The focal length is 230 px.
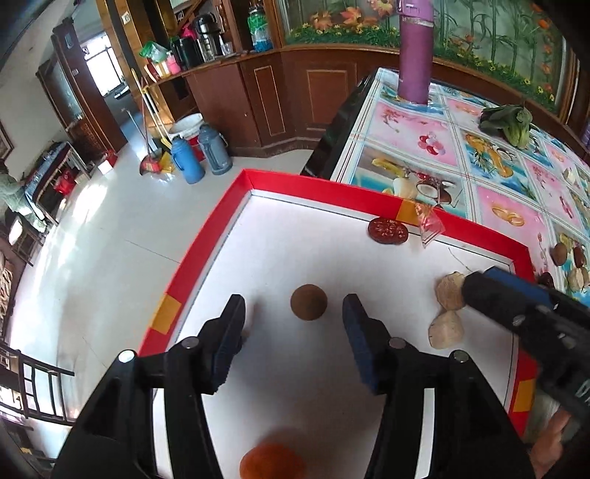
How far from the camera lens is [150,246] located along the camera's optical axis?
1205 millimetres

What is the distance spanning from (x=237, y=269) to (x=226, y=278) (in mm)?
10

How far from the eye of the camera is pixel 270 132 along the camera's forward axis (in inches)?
53.05

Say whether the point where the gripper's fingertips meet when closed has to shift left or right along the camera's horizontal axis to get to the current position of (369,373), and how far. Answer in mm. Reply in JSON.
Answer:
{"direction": "right", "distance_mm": 28}

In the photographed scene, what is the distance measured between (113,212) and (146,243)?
0.732 meters

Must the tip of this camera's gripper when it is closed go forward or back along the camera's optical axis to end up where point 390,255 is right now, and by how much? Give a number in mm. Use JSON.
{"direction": "forward", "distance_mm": 23}

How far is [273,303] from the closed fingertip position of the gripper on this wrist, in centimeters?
1.7

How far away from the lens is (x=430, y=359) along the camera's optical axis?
6.9cm

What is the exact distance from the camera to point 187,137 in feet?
4.276

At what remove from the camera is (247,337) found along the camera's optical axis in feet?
0.429

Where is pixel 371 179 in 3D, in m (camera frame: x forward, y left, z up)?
(0.201, -0.075, 0.061)

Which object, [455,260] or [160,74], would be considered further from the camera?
[160,74]

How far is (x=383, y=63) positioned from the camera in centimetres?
80.1

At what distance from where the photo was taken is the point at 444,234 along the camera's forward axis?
0.149m

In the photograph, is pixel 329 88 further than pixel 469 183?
Yes

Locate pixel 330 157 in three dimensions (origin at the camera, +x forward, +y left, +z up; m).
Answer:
(0.227, -0.040, 0.091)

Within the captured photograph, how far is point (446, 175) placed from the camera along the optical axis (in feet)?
0.675

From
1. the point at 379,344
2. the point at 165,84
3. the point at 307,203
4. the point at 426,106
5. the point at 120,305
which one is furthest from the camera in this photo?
the point at 165,84

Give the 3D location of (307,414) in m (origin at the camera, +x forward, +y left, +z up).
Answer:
(0.103, -0.009, -0.099)

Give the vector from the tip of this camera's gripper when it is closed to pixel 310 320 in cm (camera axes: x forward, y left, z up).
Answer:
(0.3, -1.1, -1.3)

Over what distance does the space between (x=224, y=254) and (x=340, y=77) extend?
48.80 inches

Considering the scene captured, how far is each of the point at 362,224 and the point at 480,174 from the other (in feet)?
0.640

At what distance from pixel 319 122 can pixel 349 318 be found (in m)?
1.418

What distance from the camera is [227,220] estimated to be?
0.168 metres

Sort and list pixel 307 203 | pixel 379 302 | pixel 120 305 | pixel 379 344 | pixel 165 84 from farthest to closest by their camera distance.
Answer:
pixel 165 84 → pixel 120 305 → pixel 307 203 → pixel 379 302 → pixel 379 344

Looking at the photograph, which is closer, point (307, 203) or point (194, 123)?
point (307, 203)

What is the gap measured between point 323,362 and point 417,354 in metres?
0.066
